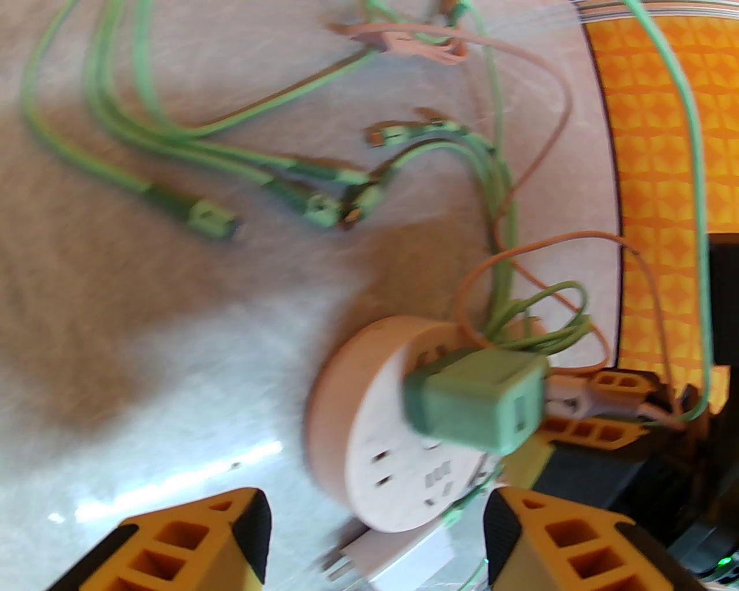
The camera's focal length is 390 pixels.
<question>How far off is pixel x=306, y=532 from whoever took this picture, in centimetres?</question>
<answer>That's 16.1 cm.</answer>
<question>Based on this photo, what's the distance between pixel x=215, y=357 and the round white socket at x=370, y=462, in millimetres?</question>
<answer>Close to 70 mm.</answer>
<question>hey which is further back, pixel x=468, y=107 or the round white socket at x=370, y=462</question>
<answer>Pixel x=468, y=107, I'd say.</answer>
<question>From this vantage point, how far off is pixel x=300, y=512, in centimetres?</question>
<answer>Pixel x=300, y=512 sits about 15.8 cm away.</answer>
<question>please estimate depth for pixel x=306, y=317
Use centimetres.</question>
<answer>It's roughly 15.1 cm from the lens.</answer>
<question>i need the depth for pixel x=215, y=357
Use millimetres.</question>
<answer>128 mm, roughly.</answer>
